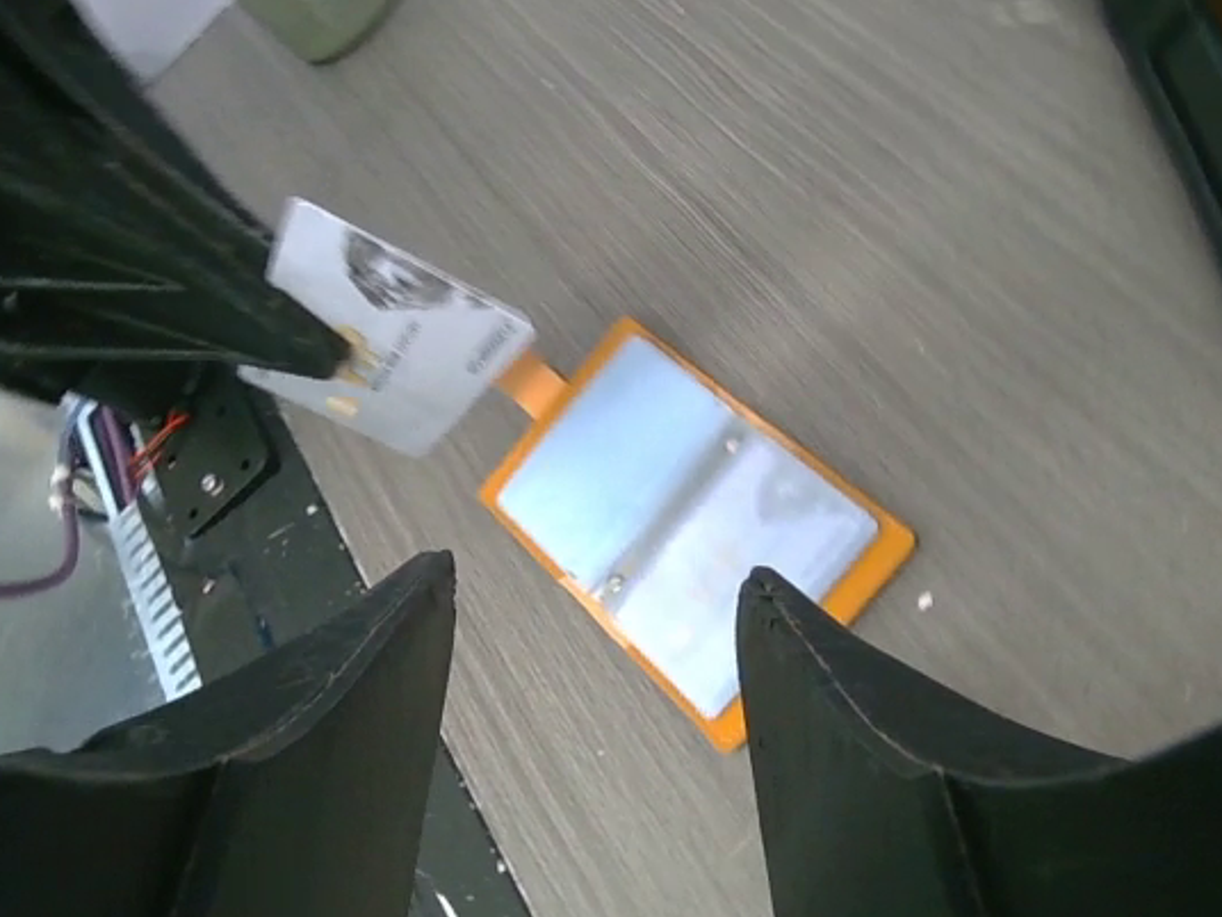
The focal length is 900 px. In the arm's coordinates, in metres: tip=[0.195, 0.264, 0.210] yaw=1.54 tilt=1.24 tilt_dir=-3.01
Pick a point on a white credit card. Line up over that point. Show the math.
White credit card: pixel (429, 338)
Where the gripper would land: (830, 682)
Offset right in the picture ≈ -0.048 m
Offset up in the picture ≈ 0.061 m
Picture right, in the arm's axes = (cos(yaw), sin(yaw)) = (cos(1.54), sin(1.54)) = (0.031, 1.000)
Picture up, in the arm's axes = (-sin(yaw), cos(yaw)) = (-1.000, 0.031)
Move = offset right * picture right + offset up * picture up = -0.048 * (0.031, 1.000) + 0.061 * (-1.000, 0.031) = (-0.062, -0.046) m
Goal = tip + move = (0.195, 0.264) + (-0.062, -0.046) = (0.133, 0.218) m
Length of the move = sqrt((-0.062)^2 + (-0.046)^2) = 0.077 m
Already lined up (within 0.02 m)? 0.077 >= 0.02, so no
